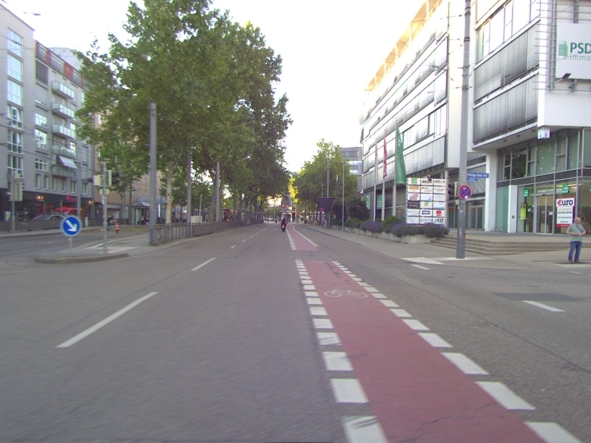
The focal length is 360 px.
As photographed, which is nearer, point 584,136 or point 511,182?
point 584,136

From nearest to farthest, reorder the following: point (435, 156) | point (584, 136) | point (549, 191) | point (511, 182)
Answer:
point (584, 136) → point (549, 191) → point (511, 182) → point (435, 156)

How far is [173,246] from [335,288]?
10.5 meters

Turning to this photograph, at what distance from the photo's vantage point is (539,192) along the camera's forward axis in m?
25.3

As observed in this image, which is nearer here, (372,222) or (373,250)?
(373,250)

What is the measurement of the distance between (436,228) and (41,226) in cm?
3062

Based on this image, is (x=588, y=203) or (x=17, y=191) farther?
(x=17, y=191)

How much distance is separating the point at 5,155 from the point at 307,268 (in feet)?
155

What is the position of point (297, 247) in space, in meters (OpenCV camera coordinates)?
(0.10, 1.21, 17.37)

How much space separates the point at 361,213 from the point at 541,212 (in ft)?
63.8

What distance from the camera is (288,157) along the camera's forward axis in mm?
74608

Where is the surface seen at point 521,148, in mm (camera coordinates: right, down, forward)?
(19213, -5928, 30550)

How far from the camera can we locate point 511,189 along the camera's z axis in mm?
27732

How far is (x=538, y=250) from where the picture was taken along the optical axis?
1642cm

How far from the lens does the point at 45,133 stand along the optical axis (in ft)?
164

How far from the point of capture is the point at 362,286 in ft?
26.8

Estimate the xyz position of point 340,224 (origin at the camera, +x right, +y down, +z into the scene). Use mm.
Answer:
(6552, 403, 52896)

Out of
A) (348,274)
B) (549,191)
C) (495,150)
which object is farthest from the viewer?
(495,150)

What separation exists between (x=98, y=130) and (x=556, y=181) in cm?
2814

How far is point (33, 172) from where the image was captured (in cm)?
4755

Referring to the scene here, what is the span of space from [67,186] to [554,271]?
61.3 m

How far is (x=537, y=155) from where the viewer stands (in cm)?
2560

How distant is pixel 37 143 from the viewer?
48317 millimetres
